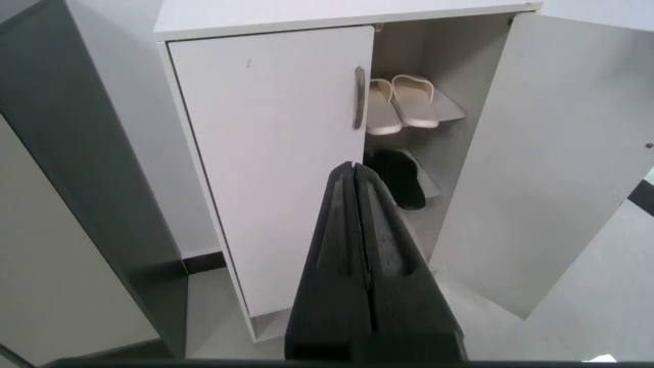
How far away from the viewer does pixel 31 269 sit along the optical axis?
0.51 meters

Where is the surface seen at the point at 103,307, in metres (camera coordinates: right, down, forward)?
(-0.410, 0.217, 0.611)

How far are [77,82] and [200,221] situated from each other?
1.460 ft

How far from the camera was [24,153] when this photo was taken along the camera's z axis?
0.40 metres

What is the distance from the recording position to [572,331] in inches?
36.04

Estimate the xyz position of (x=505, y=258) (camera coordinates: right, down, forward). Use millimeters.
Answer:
(383, 147, 710)

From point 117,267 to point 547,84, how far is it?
0.76m

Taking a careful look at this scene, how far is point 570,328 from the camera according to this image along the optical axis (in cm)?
92.1

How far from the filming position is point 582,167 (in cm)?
54.6

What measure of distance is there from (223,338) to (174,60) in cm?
72.0

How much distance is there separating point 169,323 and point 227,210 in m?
0.40

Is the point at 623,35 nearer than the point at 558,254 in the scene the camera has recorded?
Yes

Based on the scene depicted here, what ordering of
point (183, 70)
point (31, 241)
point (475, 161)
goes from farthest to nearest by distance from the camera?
point (475, 161) → point (31, 241) → point (183, 70)

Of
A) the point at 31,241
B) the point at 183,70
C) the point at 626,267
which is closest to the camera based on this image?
the point at 183,70

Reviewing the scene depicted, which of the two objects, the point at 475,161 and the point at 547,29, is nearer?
the point at 547,29

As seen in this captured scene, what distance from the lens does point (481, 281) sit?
0.78 meters

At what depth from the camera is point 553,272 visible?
0.67 m

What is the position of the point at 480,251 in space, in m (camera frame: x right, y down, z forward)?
(0.343, 0.139, 0.738)

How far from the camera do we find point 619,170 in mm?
520

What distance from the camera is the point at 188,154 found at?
0.75 meters

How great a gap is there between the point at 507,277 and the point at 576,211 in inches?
8.65

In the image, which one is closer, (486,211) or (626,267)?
(486,211)

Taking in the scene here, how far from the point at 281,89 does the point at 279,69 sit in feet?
0.09
